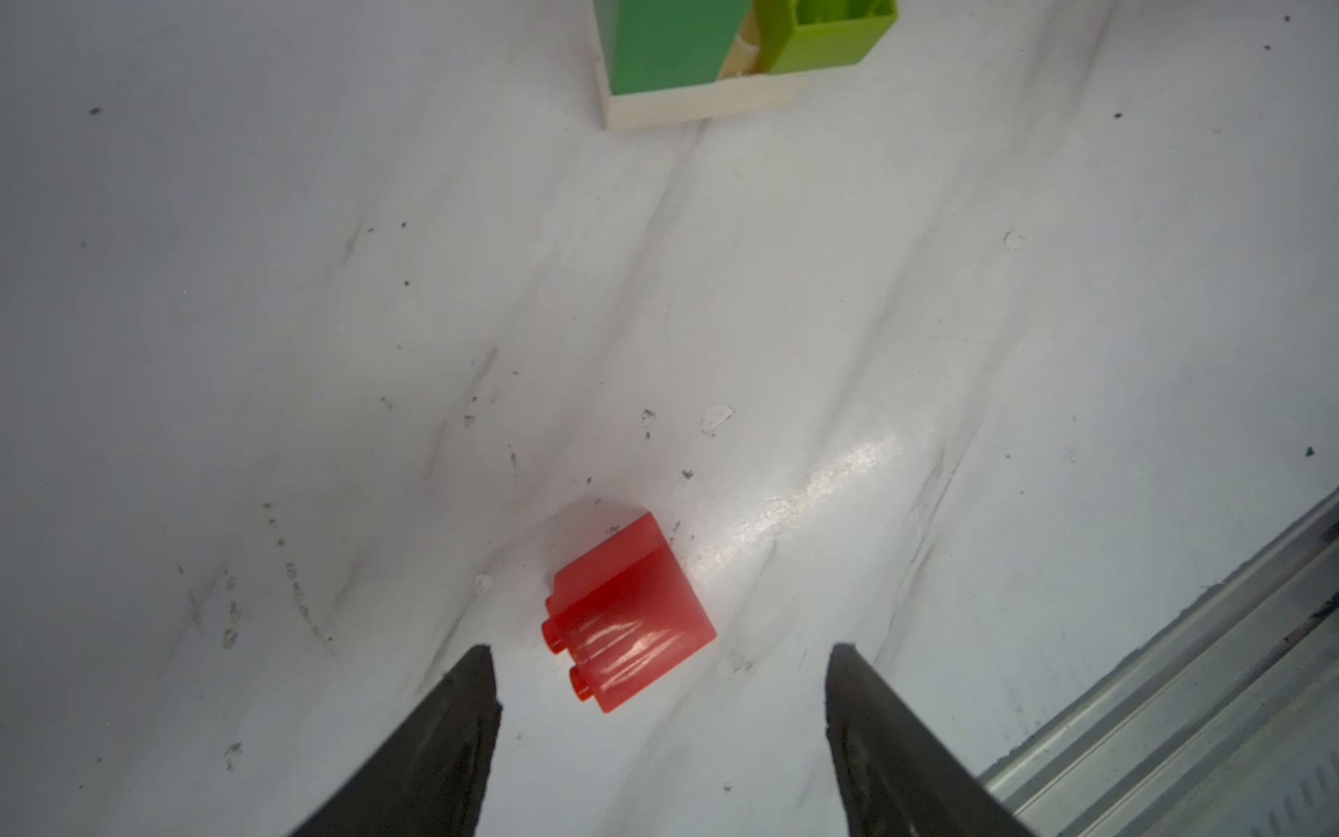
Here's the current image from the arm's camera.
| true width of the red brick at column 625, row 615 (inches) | 1.5 |
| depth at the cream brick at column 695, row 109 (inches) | 5.9 |
